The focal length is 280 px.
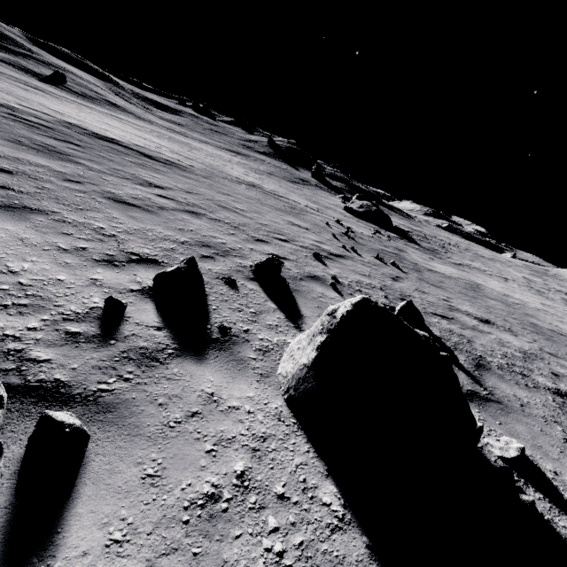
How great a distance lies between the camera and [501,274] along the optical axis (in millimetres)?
29391

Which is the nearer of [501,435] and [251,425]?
[251,425]

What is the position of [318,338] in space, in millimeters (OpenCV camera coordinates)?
(378, 598, 3061)

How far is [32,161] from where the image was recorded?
22.9 feet

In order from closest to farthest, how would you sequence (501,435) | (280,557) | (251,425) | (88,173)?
(280,557), (251,425), (501,435), (88,173)

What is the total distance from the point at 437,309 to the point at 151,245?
8.20 meters

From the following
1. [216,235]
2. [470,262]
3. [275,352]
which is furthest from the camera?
[470,262]

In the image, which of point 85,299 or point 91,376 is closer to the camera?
point 91,376

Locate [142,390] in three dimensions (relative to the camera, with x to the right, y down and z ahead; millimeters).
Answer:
(-1237, 935, 2482)

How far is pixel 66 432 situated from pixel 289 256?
21.7ft

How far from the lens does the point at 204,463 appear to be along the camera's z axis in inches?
83.7

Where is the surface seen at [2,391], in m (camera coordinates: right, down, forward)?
(-1.90, 0.73, 1.92)

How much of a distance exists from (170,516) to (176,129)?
60.1 metres

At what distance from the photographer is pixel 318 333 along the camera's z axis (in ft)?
10.3

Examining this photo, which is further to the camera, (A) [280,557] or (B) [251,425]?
(B) [251,425]

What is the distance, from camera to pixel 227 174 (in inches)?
797

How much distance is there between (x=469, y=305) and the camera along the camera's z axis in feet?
36.7

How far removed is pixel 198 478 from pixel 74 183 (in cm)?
741

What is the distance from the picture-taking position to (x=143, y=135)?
21500 mm

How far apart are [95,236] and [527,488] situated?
6.89 meters

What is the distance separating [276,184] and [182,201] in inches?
856

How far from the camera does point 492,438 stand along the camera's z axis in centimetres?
377

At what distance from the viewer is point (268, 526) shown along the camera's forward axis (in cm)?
192
